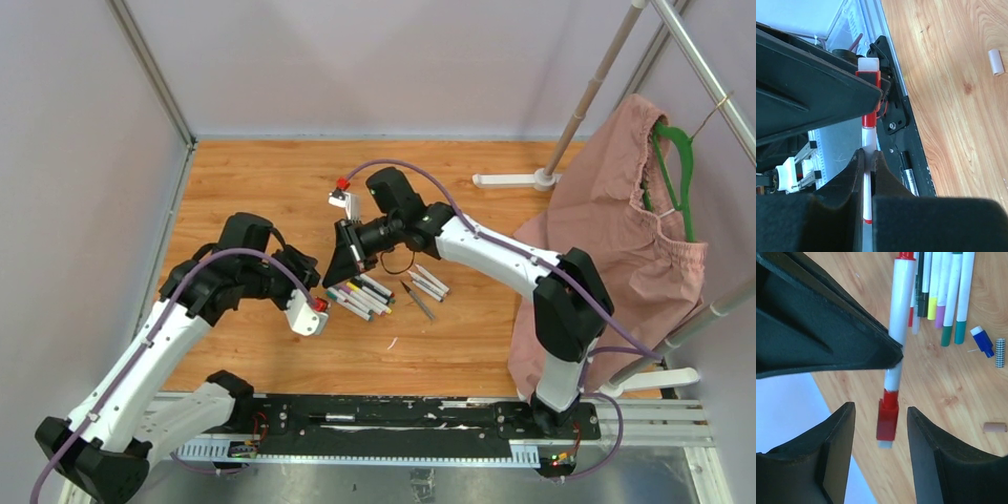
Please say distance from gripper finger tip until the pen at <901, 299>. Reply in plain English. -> Roughly 71 mm.
